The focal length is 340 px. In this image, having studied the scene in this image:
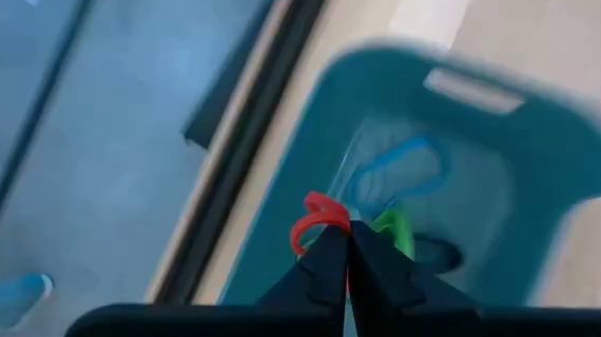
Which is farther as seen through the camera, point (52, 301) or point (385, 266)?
point (52, 301)

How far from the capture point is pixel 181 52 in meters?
1.29

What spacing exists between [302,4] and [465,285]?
0.22 meters

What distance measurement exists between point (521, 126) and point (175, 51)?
52.19 inches

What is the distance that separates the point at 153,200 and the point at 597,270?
4.070ft

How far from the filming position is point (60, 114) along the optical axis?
139.9cm

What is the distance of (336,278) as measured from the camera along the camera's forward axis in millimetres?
67

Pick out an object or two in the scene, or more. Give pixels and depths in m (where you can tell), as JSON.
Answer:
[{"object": "red rubber band", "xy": [318, 219]}, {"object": "bin", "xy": [482, 165], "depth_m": 0.210}]

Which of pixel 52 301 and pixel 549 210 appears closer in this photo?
pixel 549 210

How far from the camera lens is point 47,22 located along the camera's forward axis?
4.947 feet

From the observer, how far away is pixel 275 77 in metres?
0.25

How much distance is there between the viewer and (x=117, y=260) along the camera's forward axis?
1.22m

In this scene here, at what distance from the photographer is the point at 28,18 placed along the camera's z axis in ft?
5.04

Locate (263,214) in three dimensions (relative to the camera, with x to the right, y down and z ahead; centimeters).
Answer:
(-1.7, 2.2, 16.0)

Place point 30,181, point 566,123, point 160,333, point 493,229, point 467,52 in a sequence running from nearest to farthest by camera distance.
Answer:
point 160,333 < point 566,123 < point 493,229 < point 467,52 < point 30,181

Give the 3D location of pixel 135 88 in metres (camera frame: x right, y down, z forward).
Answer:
(-0.619, -0.298, 1.315)

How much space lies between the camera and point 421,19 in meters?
0.24

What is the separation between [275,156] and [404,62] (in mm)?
117
